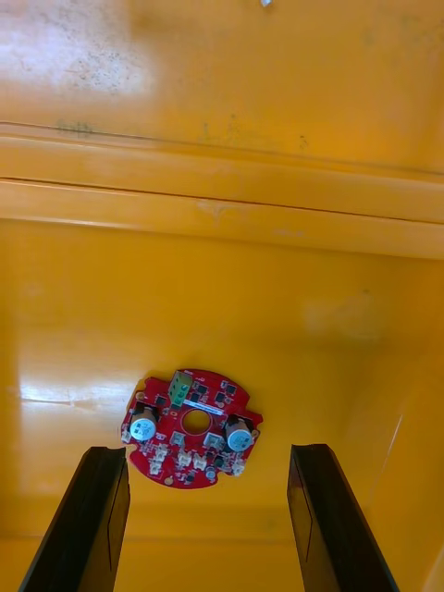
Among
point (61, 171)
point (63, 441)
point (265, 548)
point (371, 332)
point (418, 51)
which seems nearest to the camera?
point (61, 171)

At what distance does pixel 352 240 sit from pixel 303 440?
0.180 m

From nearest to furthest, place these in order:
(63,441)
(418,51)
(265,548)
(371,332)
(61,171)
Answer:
(61,171) < (418,51) < (371,332) < (63,441) < (265,548)

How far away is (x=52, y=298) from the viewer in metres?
0.219

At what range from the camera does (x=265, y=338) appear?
236 mm

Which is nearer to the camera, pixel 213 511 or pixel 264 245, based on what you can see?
pixel 264 245

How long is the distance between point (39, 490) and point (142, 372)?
13.7 cm

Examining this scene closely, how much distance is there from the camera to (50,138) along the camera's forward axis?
0.610ft

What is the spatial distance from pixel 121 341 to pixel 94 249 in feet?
0.203

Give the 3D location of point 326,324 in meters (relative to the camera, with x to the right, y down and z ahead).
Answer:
(0.073, 0.024, 0.234)

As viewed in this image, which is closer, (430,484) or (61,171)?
(61,171)

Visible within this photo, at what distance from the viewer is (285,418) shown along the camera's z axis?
260 millimetres

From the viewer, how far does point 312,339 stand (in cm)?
23.8

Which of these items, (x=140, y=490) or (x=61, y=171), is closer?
(x=61, y=171)

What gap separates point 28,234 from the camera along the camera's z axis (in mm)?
204

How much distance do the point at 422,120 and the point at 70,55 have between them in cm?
18.3

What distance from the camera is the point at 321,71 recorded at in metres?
0.182

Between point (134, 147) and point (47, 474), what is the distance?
24.2cm

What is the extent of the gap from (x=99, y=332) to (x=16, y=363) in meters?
0.061

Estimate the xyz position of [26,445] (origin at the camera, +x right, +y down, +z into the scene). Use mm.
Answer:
(-135, 114, 259)

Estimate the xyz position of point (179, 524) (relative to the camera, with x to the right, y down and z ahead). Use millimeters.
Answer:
(-27, 194, 294)

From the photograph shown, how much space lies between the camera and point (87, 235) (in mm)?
206

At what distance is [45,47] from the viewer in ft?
0.567
